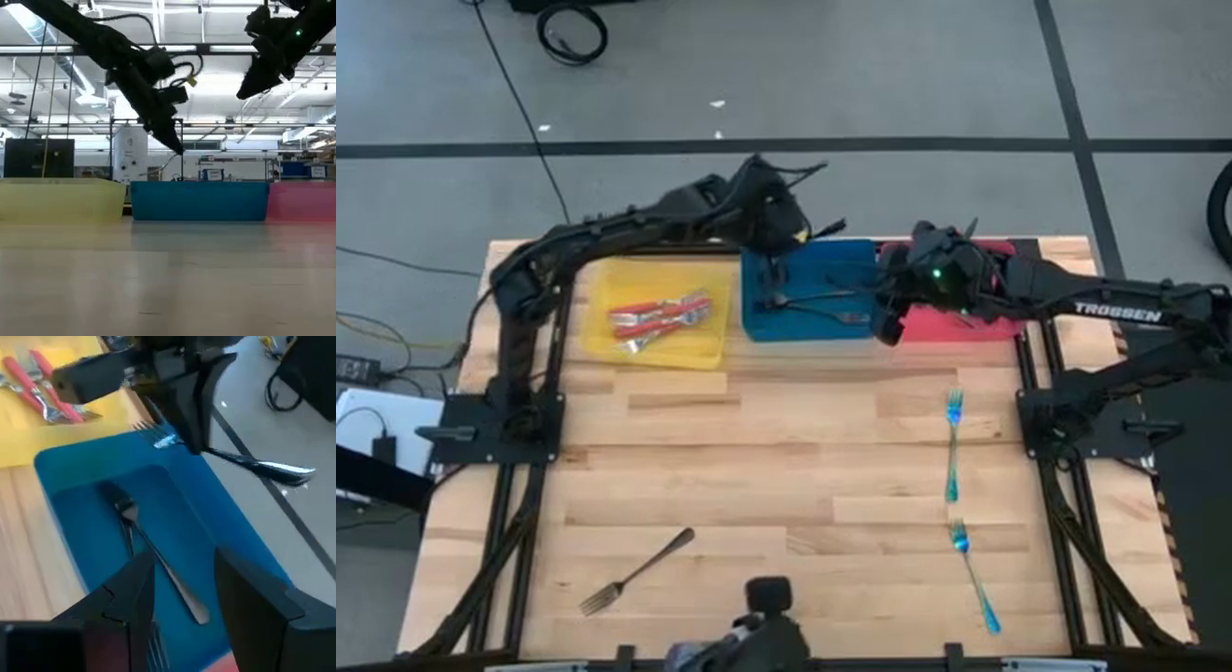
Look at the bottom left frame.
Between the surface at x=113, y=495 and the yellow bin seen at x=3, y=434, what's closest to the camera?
yellow bin seen at x=3, y=434
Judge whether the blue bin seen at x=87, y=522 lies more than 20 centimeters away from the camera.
yes
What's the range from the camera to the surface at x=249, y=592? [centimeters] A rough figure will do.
8
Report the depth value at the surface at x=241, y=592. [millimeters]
81
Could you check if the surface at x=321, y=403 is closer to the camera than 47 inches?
no
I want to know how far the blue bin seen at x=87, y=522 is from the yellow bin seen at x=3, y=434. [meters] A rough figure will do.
0.13
